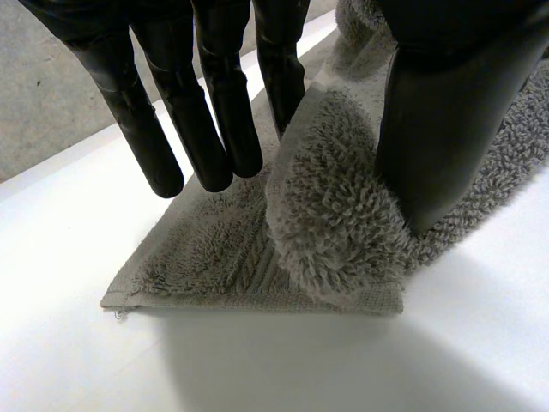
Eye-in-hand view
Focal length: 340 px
The depth of the surface at 45,49 is 50 centimeters.
In camera coordinates, the surface at 63,58 has a depth of 51 centimeters.
The surface at 251,34 is at a depth of 65 centimeters.
Looking through the camera, the surface at 1,154 is about 51 centimeters away.
Looking through the camera, the surface at 69,87 is about 53 centimeters away.
In this image, the depth of the surface at 69,95 is roughly 53 centimeters.
The depth of the surface at 6,171 is 52 centimeters.
